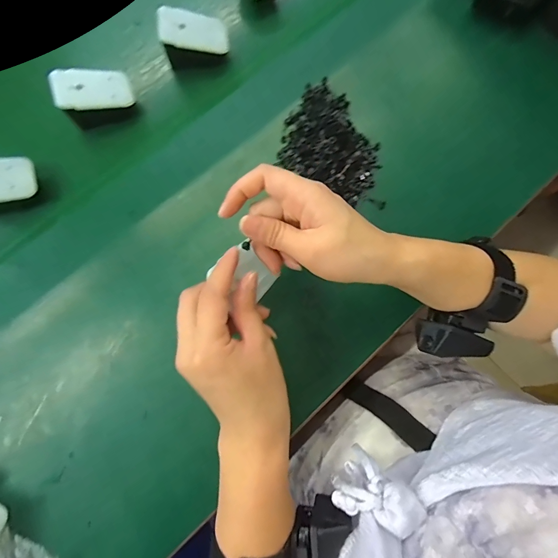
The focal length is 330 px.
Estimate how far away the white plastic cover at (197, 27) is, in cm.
33.2
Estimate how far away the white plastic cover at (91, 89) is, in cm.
31.5
